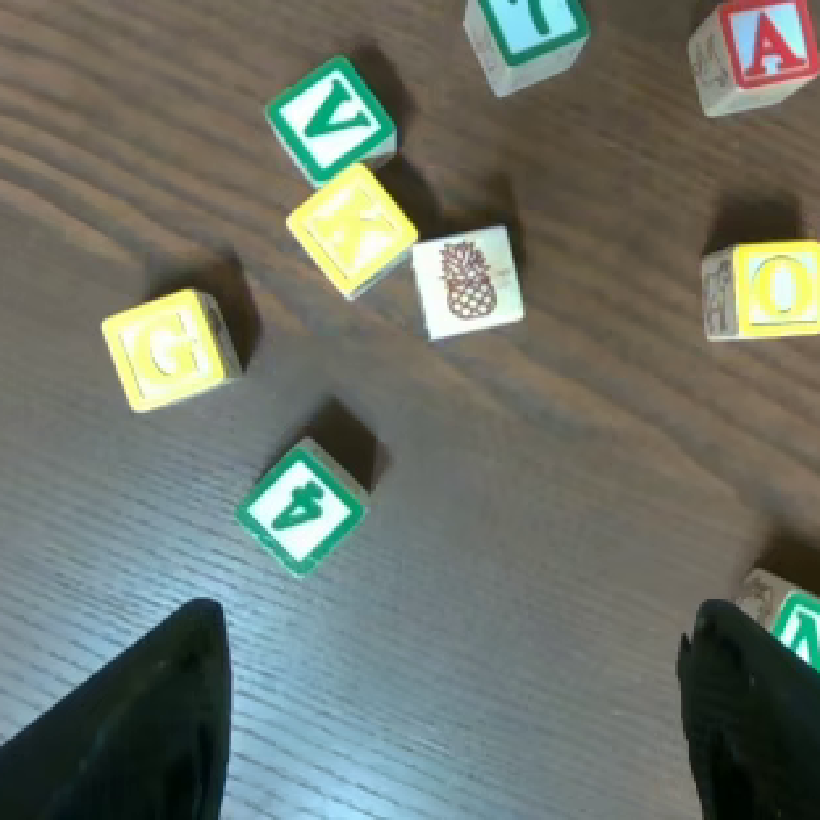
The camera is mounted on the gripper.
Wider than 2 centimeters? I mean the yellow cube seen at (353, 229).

Yes

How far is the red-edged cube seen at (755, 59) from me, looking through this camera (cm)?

27.1 centimeters

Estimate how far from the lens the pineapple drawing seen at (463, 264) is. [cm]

26.4 centimeters

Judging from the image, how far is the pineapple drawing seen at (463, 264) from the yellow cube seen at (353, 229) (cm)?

3.5 centimeters

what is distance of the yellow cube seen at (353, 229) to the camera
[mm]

262 millimeters

